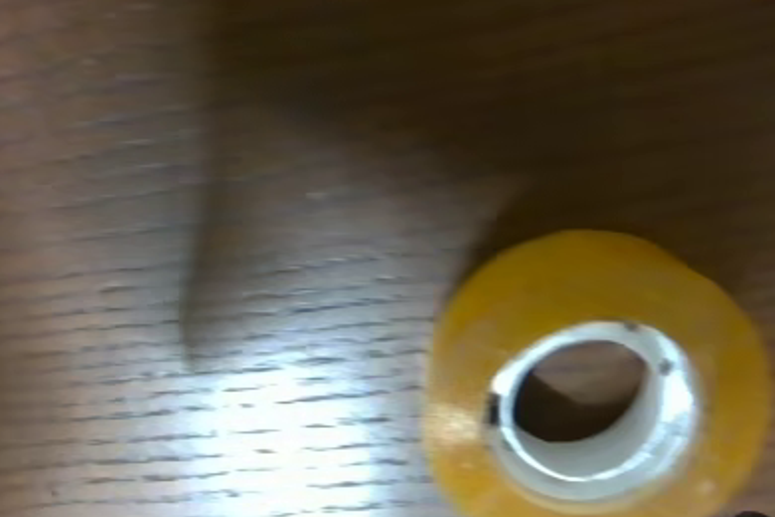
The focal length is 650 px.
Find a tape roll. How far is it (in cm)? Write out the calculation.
Location: (593, 500)
Edge pixels: (426, 395), (770, 395)
Apparent span = 770 - 426 = 344 px
Real span ≈ 5.4 cm
Depth = focal length · real span / apparent span = 650 · 5.4 / 344 = 10.2 cm
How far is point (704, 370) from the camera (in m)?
0.100
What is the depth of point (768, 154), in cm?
10.3
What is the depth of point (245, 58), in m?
0.104
